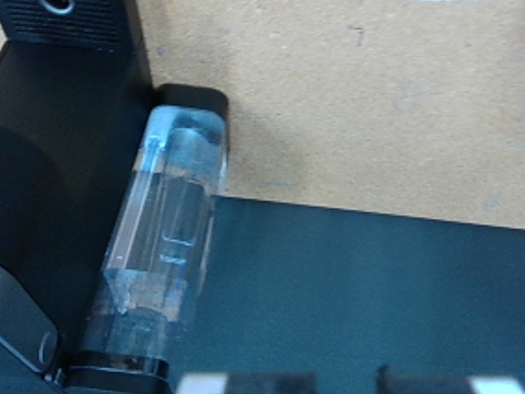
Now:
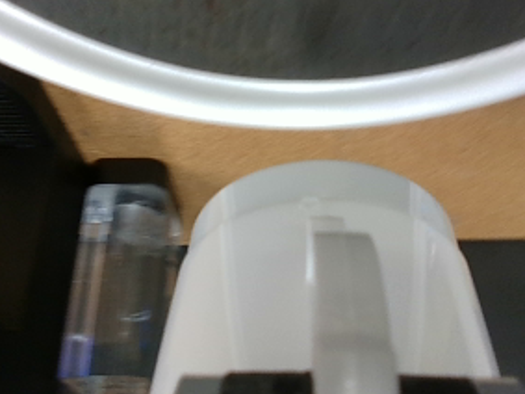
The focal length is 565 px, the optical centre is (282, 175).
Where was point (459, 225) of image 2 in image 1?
[497, 207]
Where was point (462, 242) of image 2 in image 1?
[497, 228]
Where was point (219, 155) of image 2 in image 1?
[281, 94]
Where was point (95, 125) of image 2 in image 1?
[171, 44]
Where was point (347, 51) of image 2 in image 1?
out of view
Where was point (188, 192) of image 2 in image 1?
[241, 134]
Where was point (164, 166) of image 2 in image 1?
[226, 99]
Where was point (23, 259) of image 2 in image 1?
[96, 146]
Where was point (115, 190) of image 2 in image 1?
[179, 113]
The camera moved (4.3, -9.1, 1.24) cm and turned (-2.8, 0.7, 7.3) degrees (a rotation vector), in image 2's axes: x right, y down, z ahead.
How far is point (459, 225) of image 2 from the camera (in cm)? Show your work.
In image 1: (497, 207)
Lens distortion: small
Corrected for the turn = (497, 207) rotated by (2.8, -0.7, -7.3) degrees = (490, 152)
Shift in y = 152 - 225 = -73 px
Pixels from centre = 152 - 175 = -23 px
Depth = (focal length * move down - pixels from centre * move ahead) / shift = (565 * (-9.1) - (-23) * 1.24) / (-73) = (-5141.5 - (-28.52)) / (-73) = -5112.98 / (-73) = 70.0 cm
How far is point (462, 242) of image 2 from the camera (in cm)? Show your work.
In image 1: (497, 228)
Lens distortion: small
Corrected for the turn = (497, 228) rotated by (2.8, -0.7, -7.3) degrees = (492, 173)
Shift in y = 173 - 242 = -69 px
Pixels from centre = 173 - 175 = -2 px
Depth = (focal length * move down - pixels from centre * move ahead) / shift = (565 * (-9.1) - (-2) * 1.24) / (-69) = (-5141.5 - (-2.48)) / (-69) = -5139.02 / (-69) = 74.5 cm
